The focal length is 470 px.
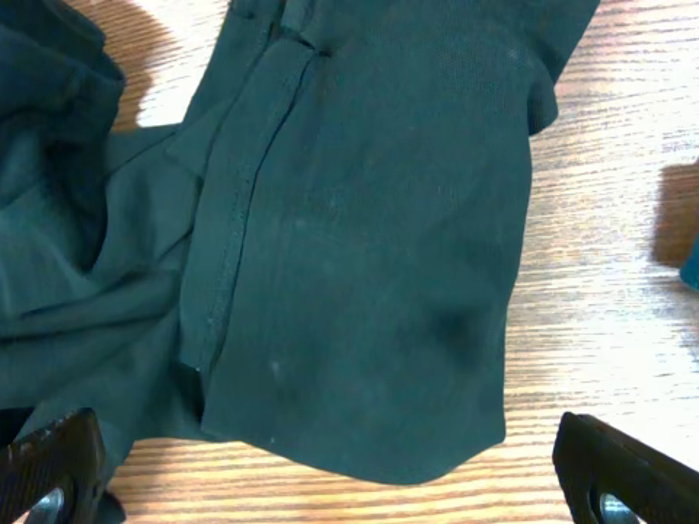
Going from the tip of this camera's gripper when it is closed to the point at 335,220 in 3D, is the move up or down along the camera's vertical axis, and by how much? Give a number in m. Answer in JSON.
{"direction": "up", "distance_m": 0.049}

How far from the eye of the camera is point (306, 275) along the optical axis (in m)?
0.182

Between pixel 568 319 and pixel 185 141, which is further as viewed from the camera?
pixel 568 319

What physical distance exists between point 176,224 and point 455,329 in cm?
11.9

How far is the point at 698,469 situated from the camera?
21.3 centimetres

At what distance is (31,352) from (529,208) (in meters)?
0.231

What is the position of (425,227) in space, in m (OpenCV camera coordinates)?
(0.026, -0.012, 0.160)

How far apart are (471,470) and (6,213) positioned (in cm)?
23.3

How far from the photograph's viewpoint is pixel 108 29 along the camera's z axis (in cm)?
20.2

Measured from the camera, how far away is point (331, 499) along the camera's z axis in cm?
24.5

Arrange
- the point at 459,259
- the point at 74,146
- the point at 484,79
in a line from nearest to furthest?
the point at 484,79
the point at 459,259
the point at 74,146

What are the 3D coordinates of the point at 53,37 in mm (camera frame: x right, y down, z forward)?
(-112, -85, 174)

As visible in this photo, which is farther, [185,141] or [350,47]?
[185,141]

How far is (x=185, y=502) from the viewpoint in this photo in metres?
0.260

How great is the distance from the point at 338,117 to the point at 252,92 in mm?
40

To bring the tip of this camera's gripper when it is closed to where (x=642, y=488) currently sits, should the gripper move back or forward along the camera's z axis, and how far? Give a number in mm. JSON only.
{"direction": "back", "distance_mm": 23}

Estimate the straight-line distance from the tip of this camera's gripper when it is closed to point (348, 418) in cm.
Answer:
10.6

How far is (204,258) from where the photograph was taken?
0.188m

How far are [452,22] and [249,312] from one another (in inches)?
5.08

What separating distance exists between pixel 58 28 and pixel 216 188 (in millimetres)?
87

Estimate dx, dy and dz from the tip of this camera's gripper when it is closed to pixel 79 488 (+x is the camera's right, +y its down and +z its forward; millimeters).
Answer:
(-47, 7, -10)

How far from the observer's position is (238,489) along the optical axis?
0.828 feet

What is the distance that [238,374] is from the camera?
0.204 metres

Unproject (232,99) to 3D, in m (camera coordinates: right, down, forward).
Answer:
(-0.045, -0.062, 0.180)

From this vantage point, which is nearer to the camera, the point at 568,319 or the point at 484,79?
the point at 484,79

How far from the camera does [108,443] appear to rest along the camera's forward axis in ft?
0.690

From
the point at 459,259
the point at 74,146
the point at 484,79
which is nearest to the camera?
the point at 484,79
